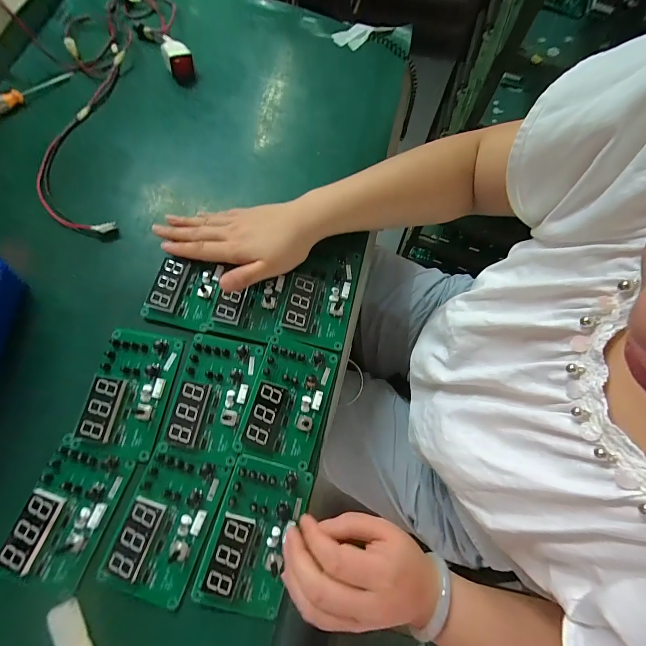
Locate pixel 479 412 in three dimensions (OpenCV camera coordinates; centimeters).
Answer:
(13.5, 7.7, 27.7)

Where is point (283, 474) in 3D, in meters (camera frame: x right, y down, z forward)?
(-0.038, 0.147, 0.312)

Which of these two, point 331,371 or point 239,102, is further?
point 239,102

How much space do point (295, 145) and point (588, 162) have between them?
0.331 metres

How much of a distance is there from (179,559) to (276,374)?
182mm

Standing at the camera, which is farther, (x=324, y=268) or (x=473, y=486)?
(x=324, y=268)

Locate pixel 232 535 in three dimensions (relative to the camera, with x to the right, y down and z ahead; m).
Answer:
(-0.080, 0.188, 0.285)

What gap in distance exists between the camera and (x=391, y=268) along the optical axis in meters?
0.554

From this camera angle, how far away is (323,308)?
1.192ft

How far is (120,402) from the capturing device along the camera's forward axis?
32.2 cm

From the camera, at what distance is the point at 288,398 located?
1.086ft

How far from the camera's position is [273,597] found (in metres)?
0.287

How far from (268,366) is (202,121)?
35.9 cm

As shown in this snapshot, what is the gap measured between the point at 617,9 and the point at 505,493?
0.715 metres

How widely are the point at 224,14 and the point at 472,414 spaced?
0.665 m

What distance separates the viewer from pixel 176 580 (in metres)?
0.285

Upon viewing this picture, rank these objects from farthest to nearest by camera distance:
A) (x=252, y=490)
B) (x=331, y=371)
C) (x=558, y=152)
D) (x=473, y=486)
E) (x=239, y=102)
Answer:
(x=239, y=102), (x=331, y=371), (x=252, y=490), (x=473, y=486), (x=558, y=152)

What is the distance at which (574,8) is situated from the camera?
18.93 inches

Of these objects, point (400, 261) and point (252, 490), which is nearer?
point (252, 490)

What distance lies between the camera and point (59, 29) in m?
0.464

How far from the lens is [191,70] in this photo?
1.492ft

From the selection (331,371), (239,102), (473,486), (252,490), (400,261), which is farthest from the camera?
(400,261)

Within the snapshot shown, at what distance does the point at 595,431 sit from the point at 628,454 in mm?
19
